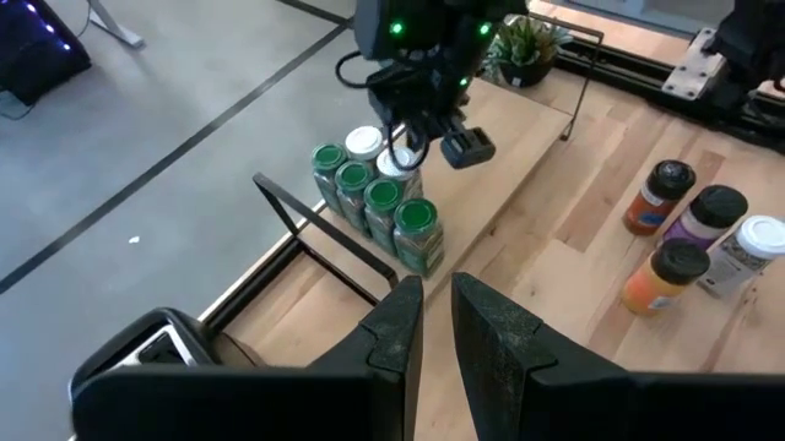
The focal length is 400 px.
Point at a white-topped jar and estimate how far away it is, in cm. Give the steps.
Position in the image: (751, 249)
Edge pixels: (728, 237), (756, 273)
Size in pixels = √((756 - 728)² + (273 - 237)²) = 46 px
Real size ≈ 4.7 cm
Distance from the camera = focal length × real size / size in pixels = 400 × 4.7 / 46 = 40.9 cm
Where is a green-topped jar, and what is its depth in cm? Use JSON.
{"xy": [418, 234], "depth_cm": 39.9}
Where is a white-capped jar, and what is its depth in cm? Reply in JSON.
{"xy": [363, 142], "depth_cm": 47.1}
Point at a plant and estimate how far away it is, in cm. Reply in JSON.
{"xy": [528, 42], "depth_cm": 63.5}
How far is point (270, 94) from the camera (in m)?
2.008
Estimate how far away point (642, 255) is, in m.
0.513
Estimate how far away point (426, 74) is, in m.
0.384
